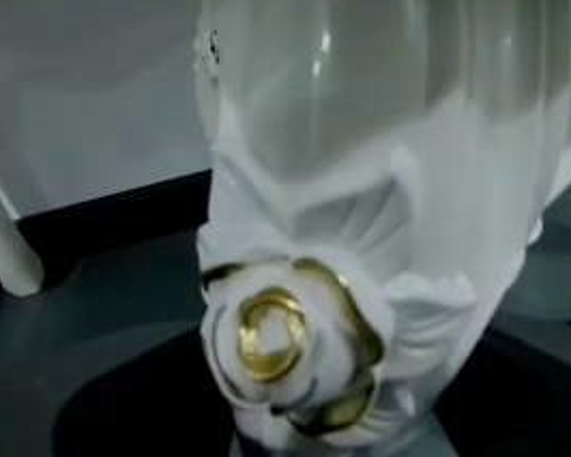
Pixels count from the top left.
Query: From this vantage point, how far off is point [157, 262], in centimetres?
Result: around 50.6 cm
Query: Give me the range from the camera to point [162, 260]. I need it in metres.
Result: around 0.508 m
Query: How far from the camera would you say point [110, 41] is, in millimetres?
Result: around 367 mm
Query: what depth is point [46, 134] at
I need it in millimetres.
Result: around 422 mm
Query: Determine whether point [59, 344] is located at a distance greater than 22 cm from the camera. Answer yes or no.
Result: yes
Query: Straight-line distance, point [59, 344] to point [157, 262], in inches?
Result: around 7.2 in
